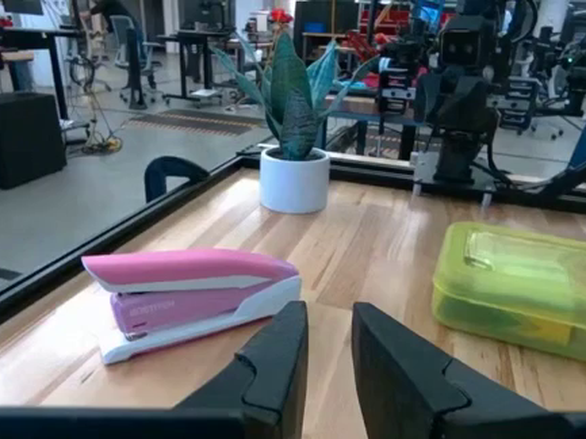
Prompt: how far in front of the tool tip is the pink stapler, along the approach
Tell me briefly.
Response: It's 20.3 cm.

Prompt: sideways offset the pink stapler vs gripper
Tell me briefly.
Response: It comes to 9.1 cm to the left.

